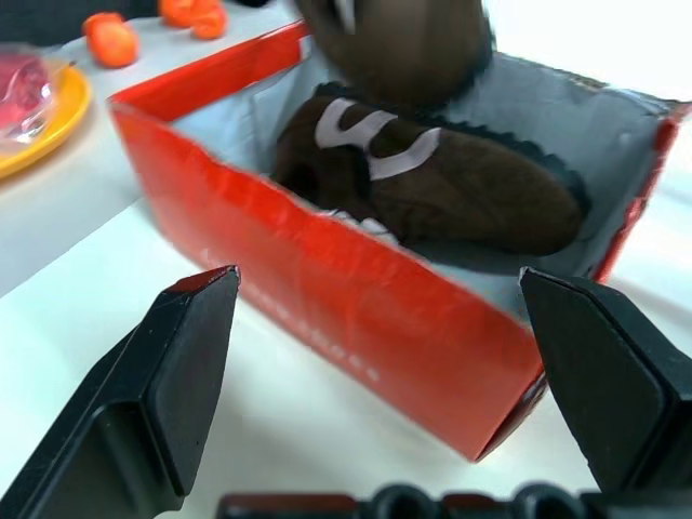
Which one is closer to the lens, the point at (468, 451) or the point at (602, 186), in this image?
The point at (468, 451).
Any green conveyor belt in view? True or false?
False.
Who's farther from the camera here, the point at (593, 217) or the point at (418, 468)?
The point at (593, 217).
I'm checking: the box at (335, 292) further than 0.3 m from the camera? True or false? If something is missing from the image, reply skip.
False.
